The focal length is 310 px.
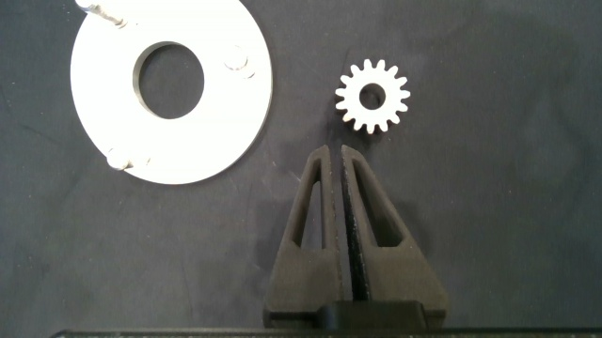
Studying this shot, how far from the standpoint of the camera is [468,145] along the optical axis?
195 mm

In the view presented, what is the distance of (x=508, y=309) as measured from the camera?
0.203 metres

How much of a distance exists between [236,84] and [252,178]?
64 mm

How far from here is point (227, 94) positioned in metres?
0.198

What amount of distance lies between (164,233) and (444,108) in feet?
0.693

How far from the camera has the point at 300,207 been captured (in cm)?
9.2

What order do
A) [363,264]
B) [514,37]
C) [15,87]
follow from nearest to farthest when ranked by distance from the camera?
1. [363,264]
2. [514,37]
3. [15,87]

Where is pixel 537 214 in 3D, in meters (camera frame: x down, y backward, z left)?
(0.029, -0.195, -0.150)

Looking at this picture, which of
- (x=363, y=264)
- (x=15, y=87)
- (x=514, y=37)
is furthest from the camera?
(x=15, y=87)

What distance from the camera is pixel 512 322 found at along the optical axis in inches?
8.02

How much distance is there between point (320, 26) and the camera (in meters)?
0.195

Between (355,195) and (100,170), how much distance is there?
208 mm

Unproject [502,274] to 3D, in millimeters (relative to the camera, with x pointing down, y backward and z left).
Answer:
(70, -201, -131)

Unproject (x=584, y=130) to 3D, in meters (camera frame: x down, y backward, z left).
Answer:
(-0.024, -0.187, -0.172)

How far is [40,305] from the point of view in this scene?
237 mm

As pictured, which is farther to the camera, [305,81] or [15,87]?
[15,87]

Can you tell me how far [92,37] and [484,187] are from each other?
0.914 feet

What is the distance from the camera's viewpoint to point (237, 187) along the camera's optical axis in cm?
21.2

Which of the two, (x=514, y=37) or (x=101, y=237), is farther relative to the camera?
(x=101, y=237)

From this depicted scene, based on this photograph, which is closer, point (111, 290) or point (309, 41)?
point (309, 41)

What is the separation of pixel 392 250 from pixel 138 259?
21.4 centimetres

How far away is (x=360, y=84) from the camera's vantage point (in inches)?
6.92

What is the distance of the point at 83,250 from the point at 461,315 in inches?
10.94
